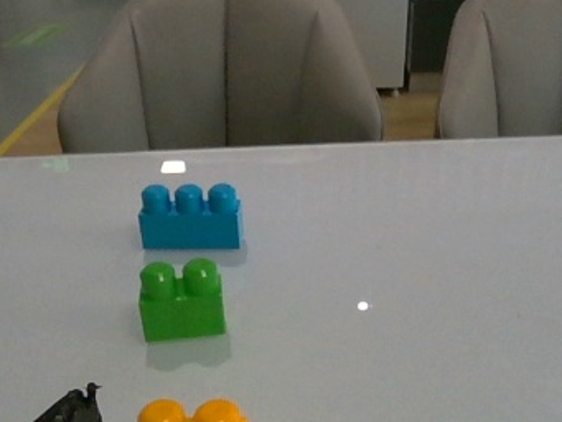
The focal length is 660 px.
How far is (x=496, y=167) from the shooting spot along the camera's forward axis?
31.88 inches

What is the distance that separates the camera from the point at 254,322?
0.54m

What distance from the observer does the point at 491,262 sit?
0.61 metres

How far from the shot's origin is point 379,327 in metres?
0.53

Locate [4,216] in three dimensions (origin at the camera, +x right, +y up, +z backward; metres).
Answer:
(-0.307, -0.007, -0.732)

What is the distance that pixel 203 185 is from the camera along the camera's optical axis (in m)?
0.78

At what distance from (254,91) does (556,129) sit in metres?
0.48

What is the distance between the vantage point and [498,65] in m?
1.01

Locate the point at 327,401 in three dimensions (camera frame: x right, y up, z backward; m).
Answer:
(0.032, -0.133, -0.454)

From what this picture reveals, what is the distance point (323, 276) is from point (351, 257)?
4.1 cm

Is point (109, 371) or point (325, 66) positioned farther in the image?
point (325, 66)

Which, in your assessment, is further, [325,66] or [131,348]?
[325,66]

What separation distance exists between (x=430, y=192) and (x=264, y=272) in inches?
9.81

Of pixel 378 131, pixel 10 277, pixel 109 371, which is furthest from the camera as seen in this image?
pixel 378 131

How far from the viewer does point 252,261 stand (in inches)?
24.57

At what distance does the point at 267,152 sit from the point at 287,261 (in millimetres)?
280

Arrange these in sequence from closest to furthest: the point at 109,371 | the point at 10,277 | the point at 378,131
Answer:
the point at 109,371
the point at 10,277
the point at 378,131

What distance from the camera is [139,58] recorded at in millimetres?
1065

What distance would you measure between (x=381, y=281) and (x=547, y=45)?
618mm

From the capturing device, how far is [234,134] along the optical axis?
1084mm

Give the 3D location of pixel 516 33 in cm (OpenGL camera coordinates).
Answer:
(35.6, 26.7, -100.0)

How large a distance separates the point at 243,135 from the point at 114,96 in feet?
0.69
